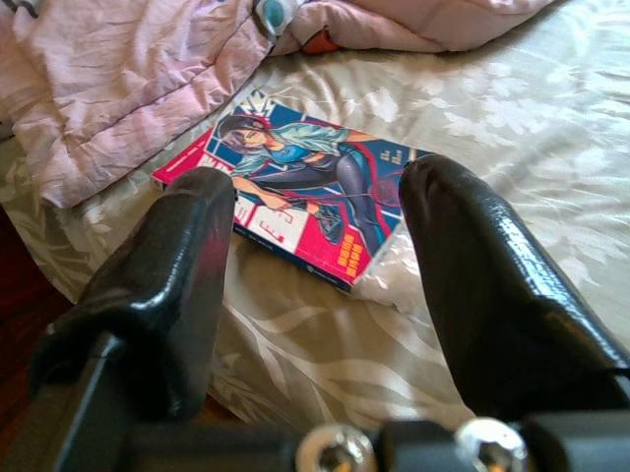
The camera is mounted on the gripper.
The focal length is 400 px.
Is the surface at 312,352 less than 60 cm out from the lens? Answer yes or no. yes
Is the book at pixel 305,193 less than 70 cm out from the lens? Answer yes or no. yes
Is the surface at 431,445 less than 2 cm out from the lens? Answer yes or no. no
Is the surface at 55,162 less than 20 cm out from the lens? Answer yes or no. no
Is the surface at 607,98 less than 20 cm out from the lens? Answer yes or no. no
